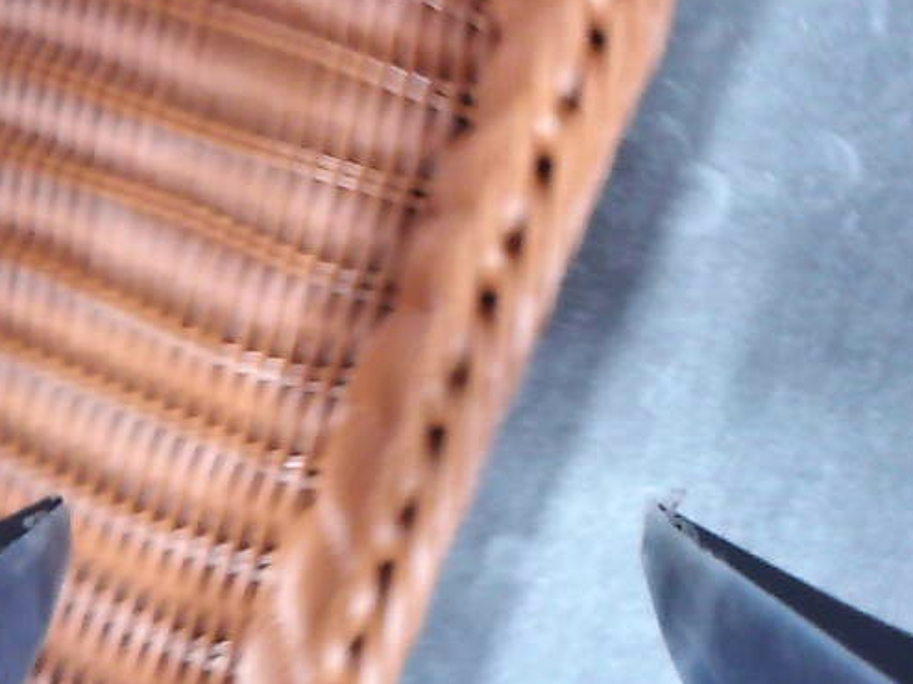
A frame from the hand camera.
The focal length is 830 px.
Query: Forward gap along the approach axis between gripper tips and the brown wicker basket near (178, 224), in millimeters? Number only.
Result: 80
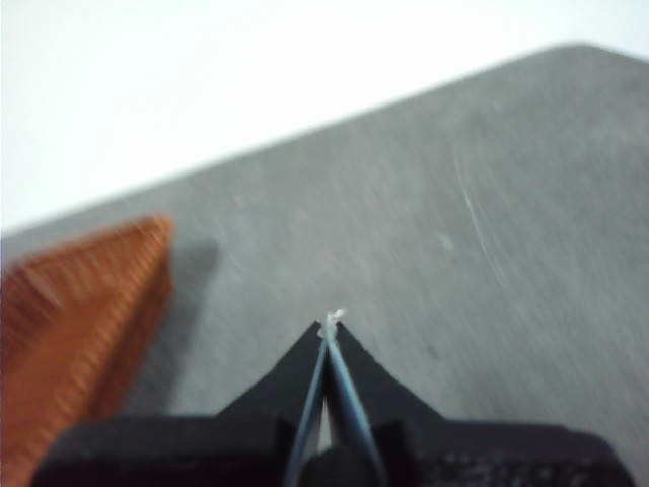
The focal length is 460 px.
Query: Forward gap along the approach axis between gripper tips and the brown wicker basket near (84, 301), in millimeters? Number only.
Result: 323
